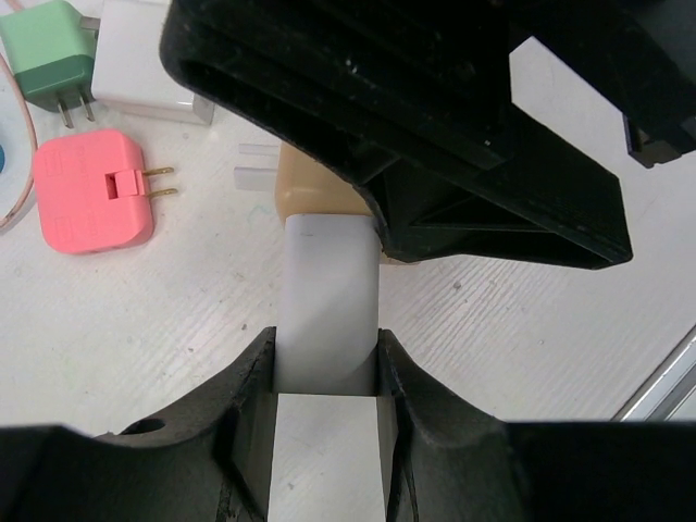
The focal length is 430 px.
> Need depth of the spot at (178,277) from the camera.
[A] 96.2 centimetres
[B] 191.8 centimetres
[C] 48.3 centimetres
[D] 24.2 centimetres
[D]
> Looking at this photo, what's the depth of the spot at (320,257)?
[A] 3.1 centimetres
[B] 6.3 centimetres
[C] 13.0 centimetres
[C]
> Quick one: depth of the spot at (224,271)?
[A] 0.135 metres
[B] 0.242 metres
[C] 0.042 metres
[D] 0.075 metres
[B]
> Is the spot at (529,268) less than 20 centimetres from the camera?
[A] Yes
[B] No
[B]
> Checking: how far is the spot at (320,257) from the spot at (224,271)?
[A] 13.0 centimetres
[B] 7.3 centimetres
[A]
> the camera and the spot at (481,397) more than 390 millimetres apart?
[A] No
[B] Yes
[A]
